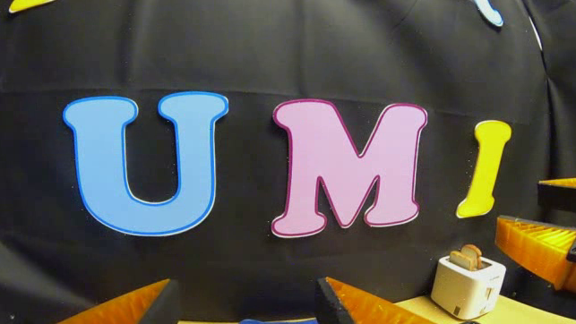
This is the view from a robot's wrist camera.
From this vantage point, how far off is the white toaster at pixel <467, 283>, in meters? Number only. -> 0.571
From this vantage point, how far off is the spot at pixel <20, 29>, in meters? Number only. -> 0.382
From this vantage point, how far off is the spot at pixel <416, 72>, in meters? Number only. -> 0.603
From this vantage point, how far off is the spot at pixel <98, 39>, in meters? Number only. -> 0.451
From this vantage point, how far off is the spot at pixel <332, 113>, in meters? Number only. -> 0.573
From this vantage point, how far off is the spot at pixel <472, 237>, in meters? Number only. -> 0.712
